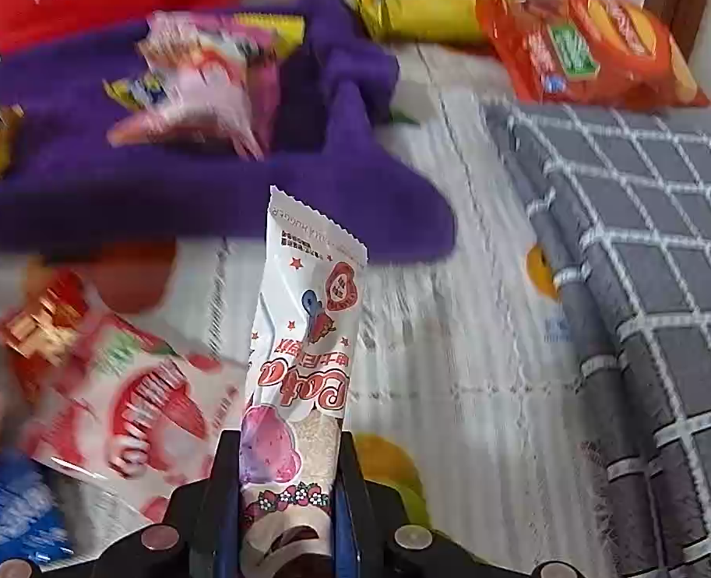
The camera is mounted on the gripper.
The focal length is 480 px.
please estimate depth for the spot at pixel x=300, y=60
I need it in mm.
293 mm

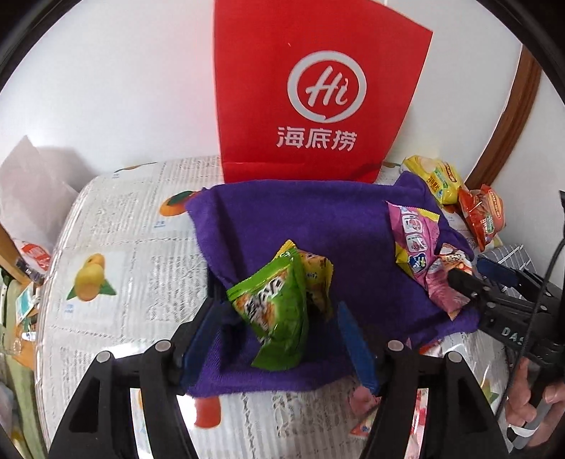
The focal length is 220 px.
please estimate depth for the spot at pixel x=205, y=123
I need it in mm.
309 mm

